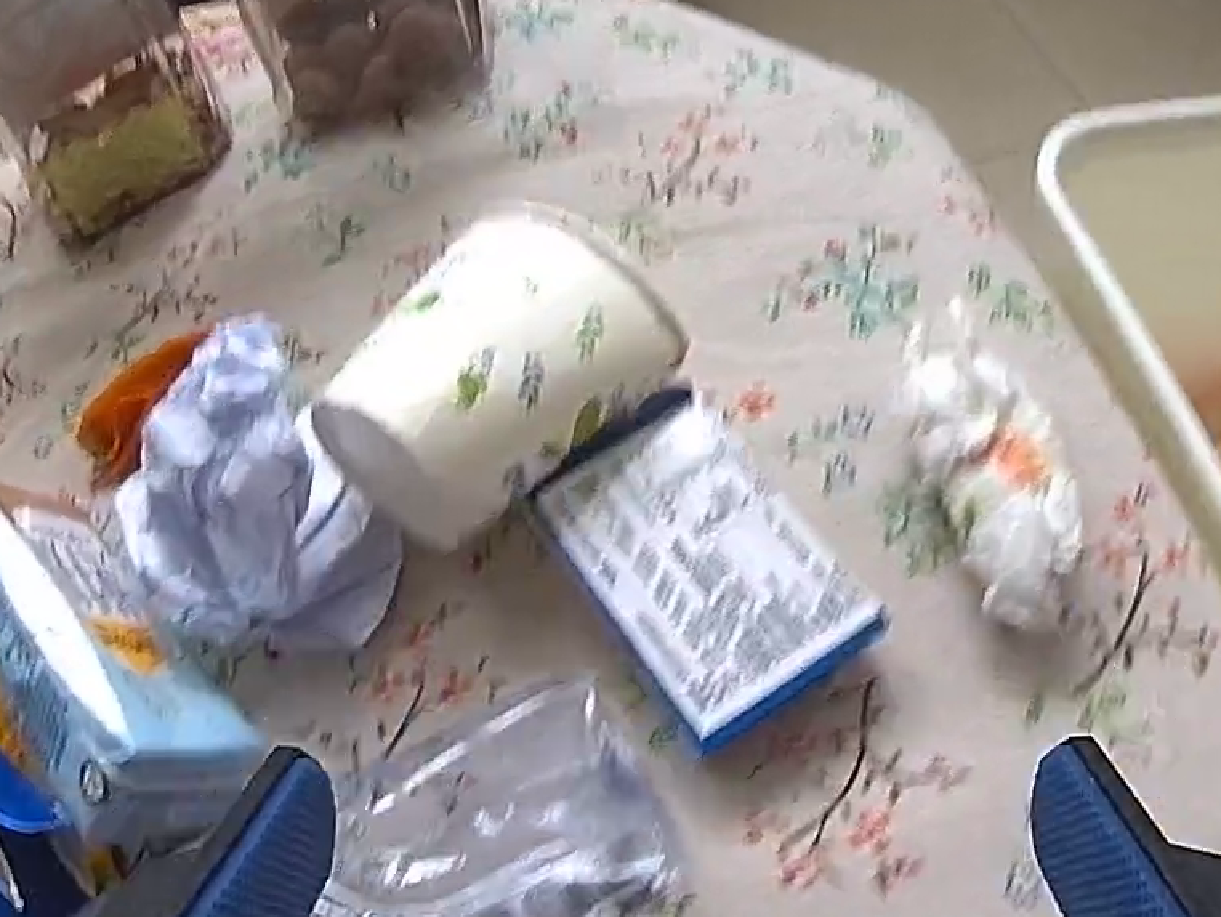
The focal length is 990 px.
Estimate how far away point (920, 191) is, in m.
0.327
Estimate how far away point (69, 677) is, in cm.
20.5
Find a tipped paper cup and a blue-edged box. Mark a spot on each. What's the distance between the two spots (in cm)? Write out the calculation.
Tipped paper cup: at (497, 369), depth ~ 23.6 cm
Blue-edged box: at (705, 577), depth ~ 24.3 cm
Difference in the image plane ~ 7.2 cm
Depth difference = 24.3 - 23.6 = 0.7 cm
Straight-line distance = sqrt(difference in the image plane**2 + depth difference**2) = sqrt(7.2**2 + 0.7**2) = 7.2 cm
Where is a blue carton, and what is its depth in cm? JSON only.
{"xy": [80, 658], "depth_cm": 21.0}
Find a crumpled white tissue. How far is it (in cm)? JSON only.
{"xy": [994, 465], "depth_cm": 24.2}
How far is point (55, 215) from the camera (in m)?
0.351
